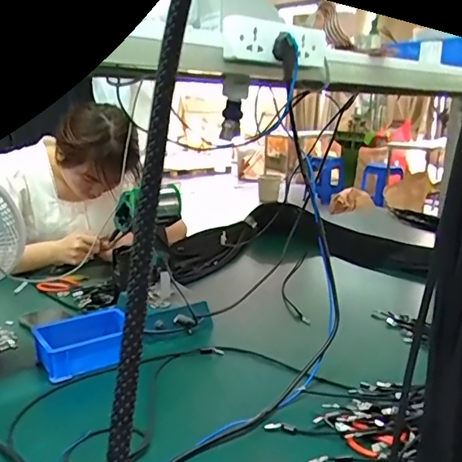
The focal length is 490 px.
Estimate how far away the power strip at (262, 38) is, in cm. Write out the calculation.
Edge pixels: (222, 36), (326, 45)
Actual size ≈ 13.7 cm
Apparent size = √((326 − 222)² + (45 − 36)²) = 104 px
Depth = focal length × actual size ÷ apparent size = 490 × 13.7 ÷ 104 = 64.5 cm
